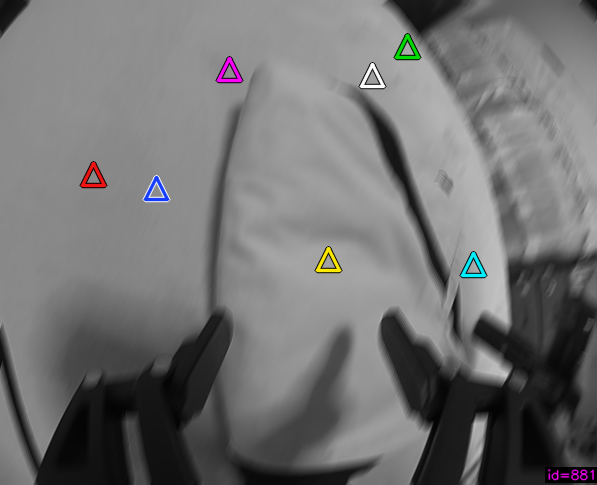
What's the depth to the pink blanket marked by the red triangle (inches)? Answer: 5.5 in
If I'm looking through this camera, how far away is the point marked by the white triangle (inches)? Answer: 15.2 in
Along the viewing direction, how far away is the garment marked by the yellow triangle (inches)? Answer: 6.6 in
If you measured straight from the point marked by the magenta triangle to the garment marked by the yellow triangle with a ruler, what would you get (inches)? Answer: 8.7 in
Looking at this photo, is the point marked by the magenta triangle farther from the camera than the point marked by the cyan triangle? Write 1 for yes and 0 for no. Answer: 0
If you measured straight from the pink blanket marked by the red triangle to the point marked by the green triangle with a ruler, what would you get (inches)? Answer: 35.5 in
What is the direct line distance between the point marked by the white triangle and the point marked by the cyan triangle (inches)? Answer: 15.4 in
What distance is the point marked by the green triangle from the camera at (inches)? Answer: 24.0 in
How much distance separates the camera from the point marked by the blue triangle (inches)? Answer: 6.3 in
